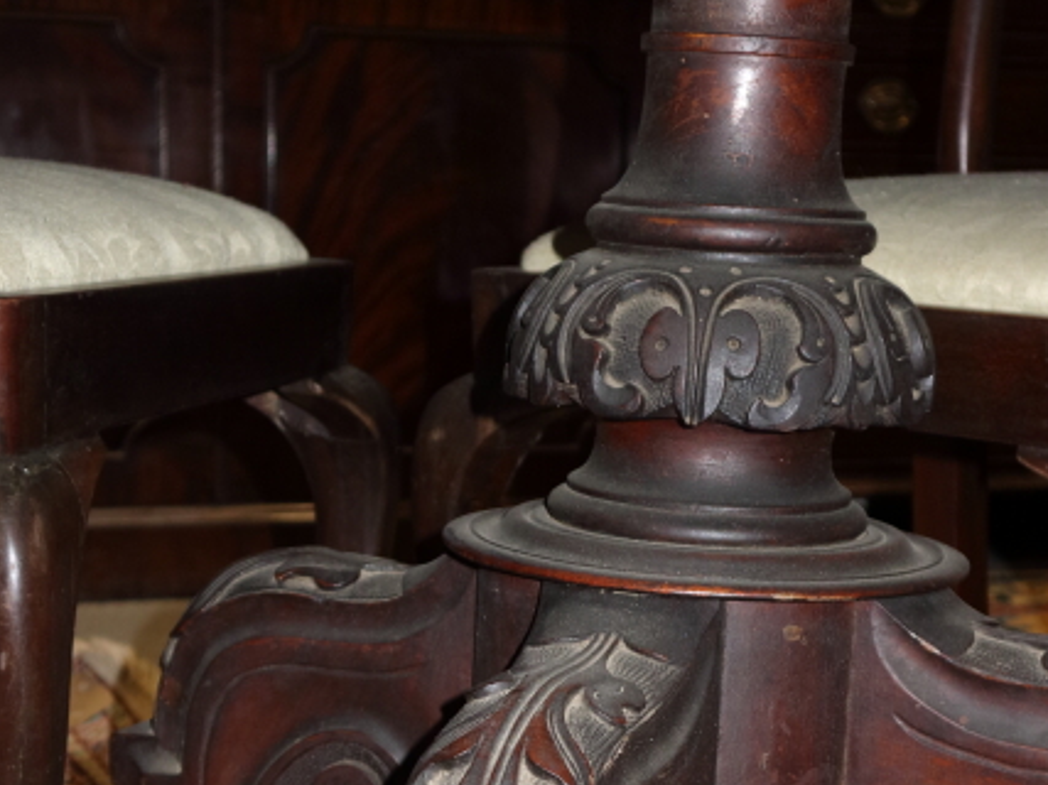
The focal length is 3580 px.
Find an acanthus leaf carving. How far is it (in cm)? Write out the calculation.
Pixel: (720, 344)
Endpoints: (514, 329), (931, 354)
Size in pixels = √((931 − 514)² + (354 − 329)²) = 418 px
True size ≈ 17.0 cm
Distance = focal length × true size ÷ size in pixels = 3580 × 17.0 ÷ 418 = 145.6 cm
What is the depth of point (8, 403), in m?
1.468
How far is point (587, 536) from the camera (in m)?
1.489
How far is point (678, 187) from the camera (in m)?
1.473
